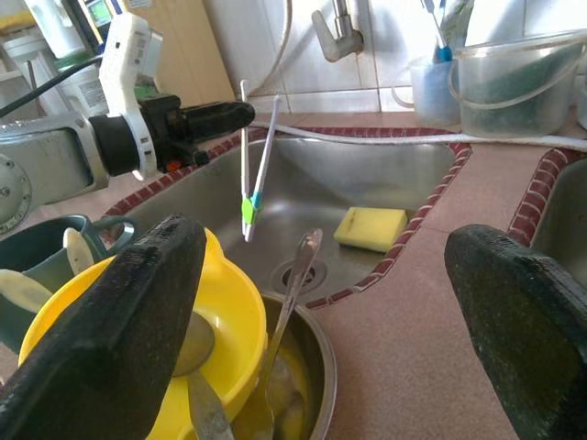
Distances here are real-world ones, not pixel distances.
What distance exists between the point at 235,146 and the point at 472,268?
605 mm

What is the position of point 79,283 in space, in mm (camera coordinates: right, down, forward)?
(-112, 37, 189)

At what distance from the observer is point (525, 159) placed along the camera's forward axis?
35.5cm

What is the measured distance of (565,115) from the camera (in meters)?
0.364

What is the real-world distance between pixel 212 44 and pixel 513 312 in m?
0.732

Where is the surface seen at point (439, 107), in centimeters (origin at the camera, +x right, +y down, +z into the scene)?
(18.2, -13.2, 45.7)

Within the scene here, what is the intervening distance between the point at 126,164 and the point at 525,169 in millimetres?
349

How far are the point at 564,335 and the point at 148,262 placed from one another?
2.84 inches

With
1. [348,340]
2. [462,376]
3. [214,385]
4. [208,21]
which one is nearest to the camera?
[214,385]

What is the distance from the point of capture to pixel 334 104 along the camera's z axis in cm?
63.6

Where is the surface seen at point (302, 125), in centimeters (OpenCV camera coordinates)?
(1.3, -15.2, 63.3)

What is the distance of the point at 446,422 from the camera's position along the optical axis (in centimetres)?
17.6

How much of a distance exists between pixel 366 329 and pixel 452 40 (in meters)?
0.353

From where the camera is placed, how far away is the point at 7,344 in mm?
229

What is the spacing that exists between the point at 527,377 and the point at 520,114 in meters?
0.367

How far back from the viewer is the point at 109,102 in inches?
10.73

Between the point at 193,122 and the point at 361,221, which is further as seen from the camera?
the point at 361,221

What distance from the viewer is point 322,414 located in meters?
0.163

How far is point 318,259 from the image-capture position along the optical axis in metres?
0.573

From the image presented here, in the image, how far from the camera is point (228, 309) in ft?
0.680

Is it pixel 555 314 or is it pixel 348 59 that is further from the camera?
pixel 348 59

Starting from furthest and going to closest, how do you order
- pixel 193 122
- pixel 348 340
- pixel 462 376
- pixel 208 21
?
1. pixel 208 21
2. pixel 193 122
3. pixel 348 340
4. pixel 462 376

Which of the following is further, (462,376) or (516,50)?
(516,50)
